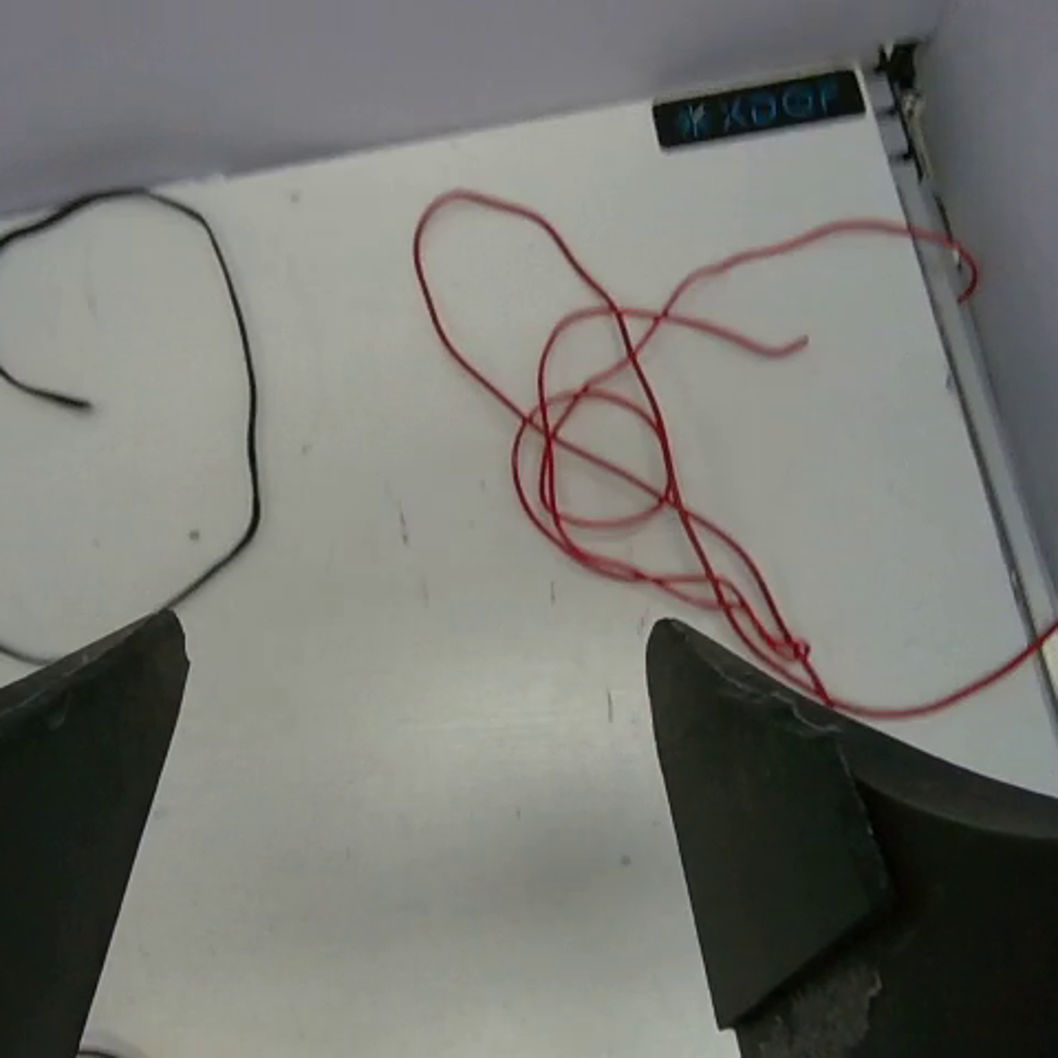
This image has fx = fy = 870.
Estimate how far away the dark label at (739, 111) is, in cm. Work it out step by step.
True span ~ 11.2 cm
Edge pixels: (655, 127), (861, 90)
Apparent span = sqrt((861 - 655)**2 + (127 - 90)**2) = 209 px
Distance from the camera = focal length * true span / apparent span = 870 * 11.2 / 209 = 46.6 cm
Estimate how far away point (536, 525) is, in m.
0.432
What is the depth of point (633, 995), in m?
0.373
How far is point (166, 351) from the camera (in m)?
0.488
